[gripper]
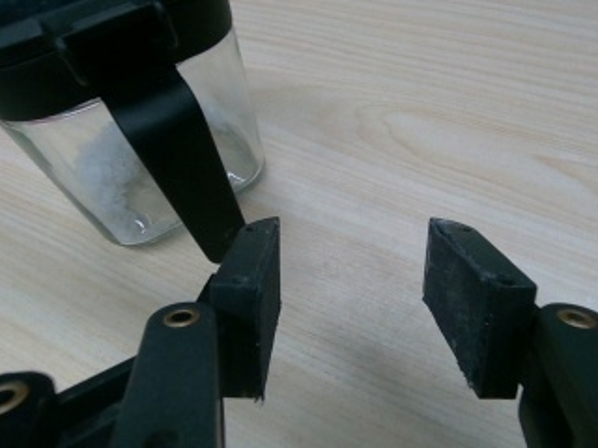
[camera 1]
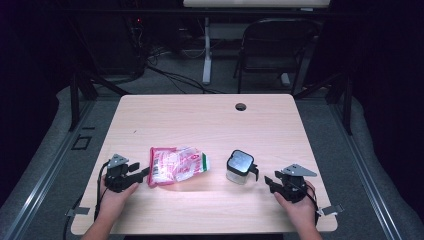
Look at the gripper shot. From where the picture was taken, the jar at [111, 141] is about 11.9 cm away.
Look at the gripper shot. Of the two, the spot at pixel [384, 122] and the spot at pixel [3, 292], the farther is the spot at pixel [384, 122].
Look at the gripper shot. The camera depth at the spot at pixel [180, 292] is 15.0 cm.
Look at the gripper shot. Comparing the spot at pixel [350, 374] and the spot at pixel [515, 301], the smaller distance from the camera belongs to the spot at pixel [515, 301].
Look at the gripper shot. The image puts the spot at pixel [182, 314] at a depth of 6.9 cm.
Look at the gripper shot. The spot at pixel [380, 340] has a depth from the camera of 13.1 cm.
